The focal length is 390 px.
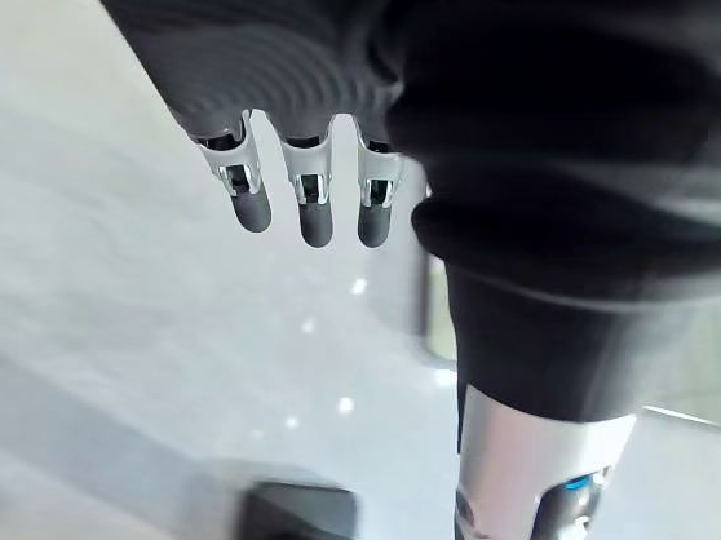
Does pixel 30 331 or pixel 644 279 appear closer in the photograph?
pixel 644 279

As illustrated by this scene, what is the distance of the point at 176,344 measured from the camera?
15.3 centimetres

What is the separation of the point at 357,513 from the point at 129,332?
0.362 feet

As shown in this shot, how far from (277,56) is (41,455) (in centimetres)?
14.1

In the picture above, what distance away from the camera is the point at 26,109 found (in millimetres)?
168

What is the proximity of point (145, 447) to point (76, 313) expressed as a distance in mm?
54

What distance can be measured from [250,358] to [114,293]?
0.179 feet

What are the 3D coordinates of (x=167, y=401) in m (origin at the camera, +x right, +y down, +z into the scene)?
(-0.070, 0.048, 0.144)

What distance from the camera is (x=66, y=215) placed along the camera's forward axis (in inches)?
6.21

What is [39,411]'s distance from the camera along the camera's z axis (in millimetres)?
132

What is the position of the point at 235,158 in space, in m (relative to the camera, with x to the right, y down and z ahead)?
(-0.039, -0.035, 0.129)

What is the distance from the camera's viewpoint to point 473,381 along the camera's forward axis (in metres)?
0.063

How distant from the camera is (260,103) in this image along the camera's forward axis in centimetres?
8.5

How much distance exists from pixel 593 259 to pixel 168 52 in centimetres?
7.7

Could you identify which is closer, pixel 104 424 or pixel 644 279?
pixel 644 279

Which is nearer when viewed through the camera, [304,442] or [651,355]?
[651,355]

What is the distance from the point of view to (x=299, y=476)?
148 mm

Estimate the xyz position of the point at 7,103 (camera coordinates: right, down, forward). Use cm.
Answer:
(-13.7, -6.4, 16.6)

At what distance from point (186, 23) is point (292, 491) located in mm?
145

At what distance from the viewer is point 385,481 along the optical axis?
0.156m

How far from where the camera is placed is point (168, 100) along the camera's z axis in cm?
8.8
